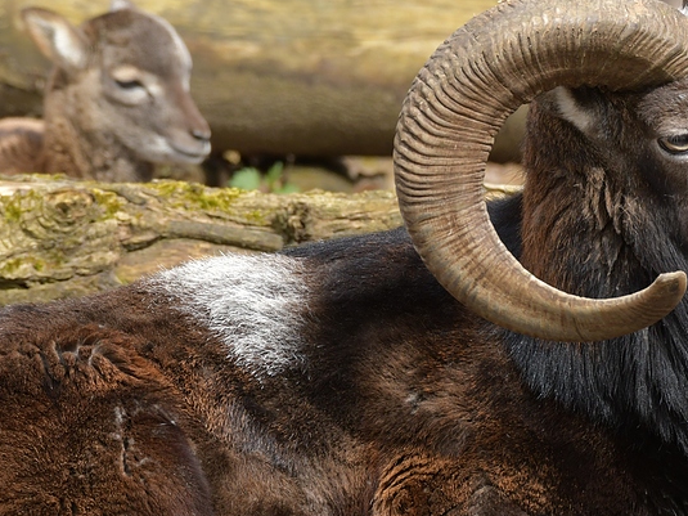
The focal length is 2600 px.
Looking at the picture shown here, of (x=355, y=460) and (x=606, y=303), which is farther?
(x=355, y=460)

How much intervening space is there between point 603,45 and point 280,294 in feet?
9.16

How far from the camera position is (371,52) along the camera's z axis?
958 inches

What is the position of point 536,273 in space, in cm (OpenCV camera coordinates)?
(89, 7, 1202)

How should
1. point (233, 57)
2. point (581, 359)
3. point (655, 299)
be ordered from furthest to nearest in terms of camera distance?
1. point (233, 57)
2. point (581, 359)
3. point (655, 299)

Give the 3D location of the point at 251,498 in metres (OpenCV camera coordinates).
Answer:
(-0.44, 1.14, 12.31)

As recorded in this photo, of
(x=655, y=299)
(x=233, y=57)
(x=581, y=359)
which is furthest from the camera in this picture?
(x=233, y=57)

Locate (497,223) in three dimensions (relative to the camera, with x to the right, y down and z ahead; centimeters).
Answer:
(76, -17, 1298)

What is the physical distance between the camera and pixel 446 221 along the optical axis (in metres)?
10.9

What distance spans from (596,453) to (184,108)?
12.9 m

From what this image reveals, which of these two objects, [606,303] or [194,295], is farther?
[194,295]

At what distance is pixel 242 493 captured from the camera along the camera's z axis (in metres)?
12.3

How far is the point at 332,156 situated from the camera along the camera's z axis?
26262mm

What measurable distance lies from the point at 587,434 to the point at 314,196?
620 centimetres

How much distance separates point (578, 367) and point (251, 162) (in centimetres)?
1513

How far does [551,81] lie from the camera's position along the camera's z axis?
11.1 metres

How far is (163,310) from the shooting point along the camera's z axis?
12.9 m

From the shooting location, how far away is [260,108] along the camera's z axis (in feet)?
81.5

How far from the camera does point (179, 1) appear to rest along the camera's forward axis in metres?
25.6

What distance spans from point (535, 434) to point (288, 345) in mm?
1485

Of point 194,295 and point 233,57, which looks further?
point 233,57

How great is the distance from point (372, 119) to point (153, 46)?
2.15 metres

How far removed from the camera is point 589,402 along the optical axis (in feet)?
38.6
